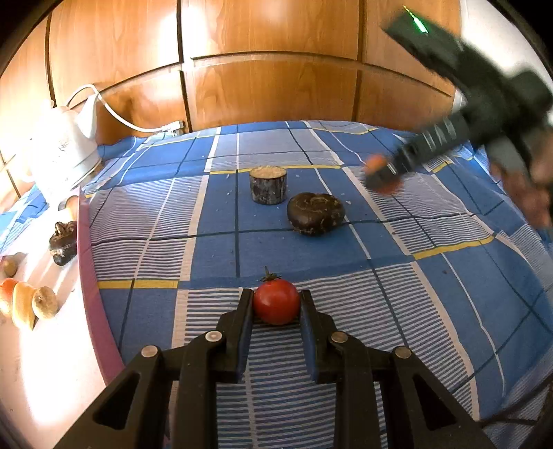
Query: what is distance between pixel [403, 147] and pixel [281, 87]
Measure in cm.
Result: 38.8 cm
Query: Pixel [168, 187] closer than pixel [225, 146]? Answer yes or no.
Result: Yes
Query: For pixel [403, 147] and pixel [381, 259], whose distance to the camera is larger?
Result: Pixel [381, 259]
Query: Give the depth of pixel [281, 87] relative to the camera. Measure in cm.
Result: 36.9 cm
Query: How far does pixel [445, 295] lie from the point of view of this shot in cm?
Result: 11.9 cm
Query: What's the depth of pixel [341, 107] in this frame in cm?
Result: 41.5 cm
